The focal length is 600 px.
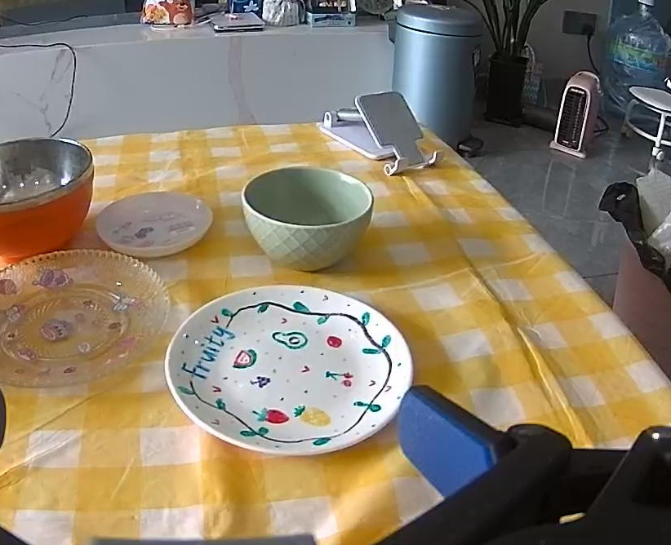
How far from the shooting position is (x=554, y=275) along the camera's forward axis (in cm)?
47.1

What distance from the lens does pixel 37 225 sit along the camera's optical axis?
0.400m

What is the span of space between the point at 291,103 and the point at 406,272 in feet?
4.380

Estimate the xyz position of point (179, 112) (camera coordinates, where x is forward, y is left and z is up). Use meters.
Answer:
(1.615, 0.424, 0.445)

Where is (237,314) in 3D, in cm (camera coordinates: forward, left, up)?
(39.2, 6.3, -2.7)

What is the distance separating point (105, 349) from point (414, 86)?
1.395 m

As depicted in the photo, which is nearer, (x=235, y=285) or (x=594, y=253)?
(x=235, y=285)

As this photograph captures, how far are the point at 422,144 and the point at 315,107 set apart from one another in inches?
43.31

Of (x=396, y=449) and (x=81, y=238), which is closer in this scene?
(x=396, y=449)

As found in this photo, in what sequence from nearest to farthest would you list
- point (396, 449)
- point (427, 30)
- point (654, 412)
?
point (396, 449) → point (654, 412) → point (427, 30)

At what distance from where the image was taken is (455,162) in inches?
25.25

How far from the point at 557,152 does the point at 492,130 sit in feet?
0.726

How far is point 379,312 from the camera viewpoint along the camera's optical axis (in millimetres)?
419

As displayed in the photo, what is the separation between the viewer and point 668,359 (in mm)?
932

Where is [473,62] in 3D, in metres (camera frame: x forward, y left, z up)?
(1.553, -0.389, 0.550)

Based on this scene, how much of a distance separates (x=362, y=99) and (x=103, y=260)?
32.6cm

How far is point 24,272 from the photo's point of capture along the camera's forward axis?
40.3 cm

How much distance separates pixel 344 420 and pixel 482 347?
0.116 metres

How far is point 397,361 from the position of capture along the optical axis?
0.362 meters

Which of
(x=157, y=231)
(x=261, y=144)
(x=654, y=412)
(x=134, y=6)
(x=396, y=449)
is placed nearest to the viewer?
(x=396, y=449)

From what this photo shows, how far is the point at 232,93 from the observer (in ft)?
5.355

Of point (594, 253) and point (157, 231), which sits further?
point (594, 253)

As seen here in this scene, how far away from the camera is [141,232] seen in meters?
0.476
